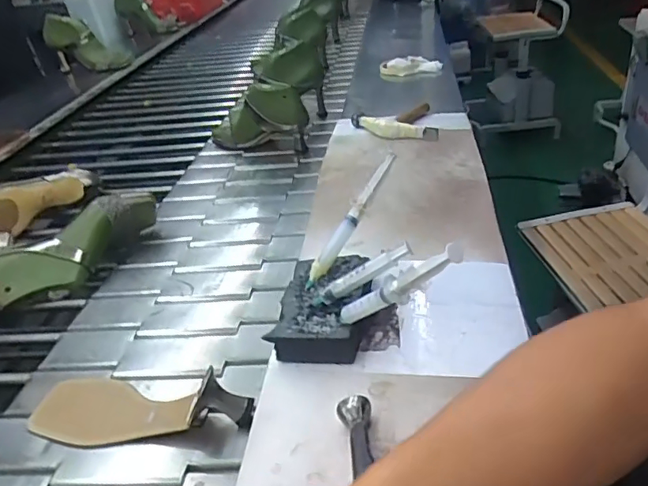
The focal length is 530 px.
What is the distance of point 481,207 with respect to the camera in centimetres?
70.9

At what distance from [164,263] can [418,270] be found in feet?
1.629

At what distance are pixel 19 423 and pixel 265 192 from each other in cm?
51.2

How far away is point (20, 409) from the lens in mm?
605

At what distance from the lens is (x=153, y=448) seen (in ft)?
1.755

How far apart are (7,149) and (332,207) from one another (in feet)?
2.666

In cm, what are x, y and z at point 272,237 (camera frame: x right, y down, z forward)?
(-7.6, -0.9, 82.8)

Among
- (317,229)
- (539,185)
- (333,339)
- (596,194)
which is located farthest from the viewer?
(539,185)

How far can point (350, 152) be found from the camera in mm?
908

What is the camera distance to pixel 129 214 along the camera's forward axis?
858mm

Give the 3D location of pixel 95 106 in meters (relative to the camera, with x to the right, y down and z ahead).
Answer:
(-0.615, -0.370, 1.527)

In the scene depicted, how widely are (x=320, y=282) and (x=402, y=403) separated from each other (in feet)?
0.534

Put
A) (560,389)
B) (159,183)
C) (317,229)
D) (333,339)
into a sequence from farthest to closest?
(159,183) > (317,229) > (333,339) > (560,389)

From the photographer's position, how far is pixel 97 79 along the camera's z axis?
5.632ft

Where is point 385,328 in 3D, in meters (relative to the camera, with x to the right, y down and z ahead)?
(0.063, 0.086, 0.534)

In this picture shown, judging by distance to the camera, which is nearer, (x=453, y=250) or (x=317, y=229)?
(x=453, y=250)

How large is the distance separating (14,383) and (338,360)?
1.305 feet

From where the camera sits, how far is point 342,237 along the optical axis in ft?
1.845

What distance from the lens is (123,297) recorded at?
0.749 meters

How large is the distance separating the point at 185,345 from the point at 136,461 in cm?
14.9

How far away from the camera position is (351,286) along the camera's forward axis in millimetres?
515

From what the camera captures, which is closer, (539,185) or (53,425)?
(53,425)

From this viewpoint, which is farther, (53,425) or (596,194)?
(596,194)
